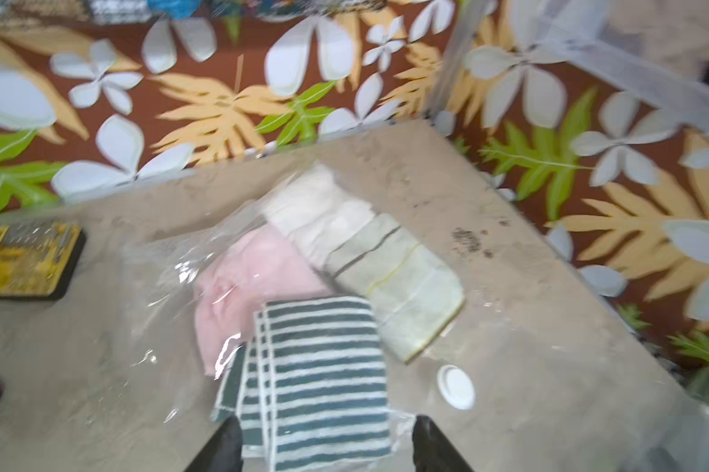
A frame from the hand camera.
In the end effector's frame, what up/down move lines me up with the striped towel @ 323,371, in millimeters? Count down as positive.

183

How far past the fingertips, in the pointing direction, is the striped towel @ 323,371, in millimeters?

204

